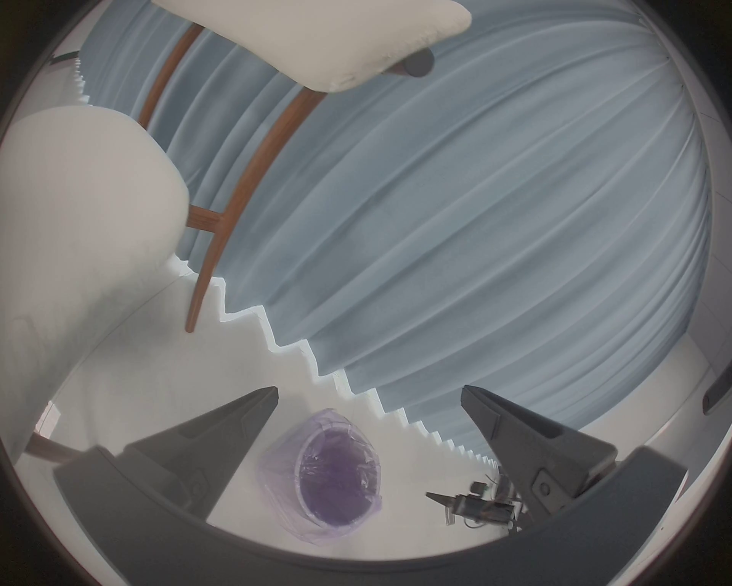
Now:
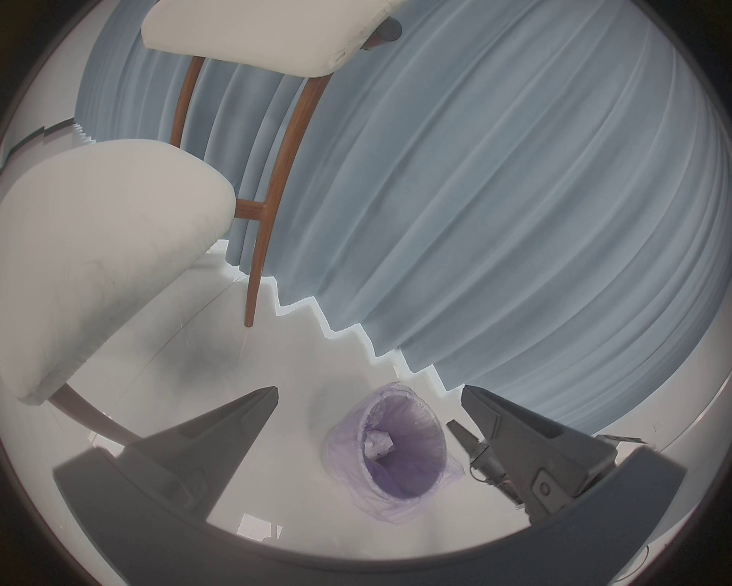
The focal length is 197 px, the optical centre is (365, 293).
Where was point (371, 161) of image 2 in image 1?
[348, 186]
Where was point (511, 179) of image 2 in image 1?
[482, 233]
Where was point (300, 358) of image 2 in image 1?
[241, 371]
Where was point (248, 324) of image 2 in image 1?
[189, 329]
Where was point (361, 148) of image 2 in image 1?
[342, 171]
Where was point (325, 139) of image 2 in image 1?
[307, 148]
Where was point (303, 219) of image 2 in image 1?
[265, 227]
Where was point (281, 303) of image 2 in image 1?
[227, 310]
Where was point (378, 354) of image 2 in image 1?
[321, 373]
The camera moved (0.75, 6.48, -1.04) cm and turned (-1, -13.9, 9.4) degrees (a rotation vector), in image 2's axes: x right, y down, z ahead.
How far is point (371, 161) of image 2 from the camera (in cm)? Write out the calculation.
Same point in image 1: (348, 186)
Lens distortion: too large to triangulate
Depth by eye: about 39.8 cm
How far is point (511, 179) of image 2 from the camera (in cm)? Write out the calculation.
Same point in image 1: (482, 233)
Lens distortion: too large to triangulate
Depth by eye: about 36.5 cm
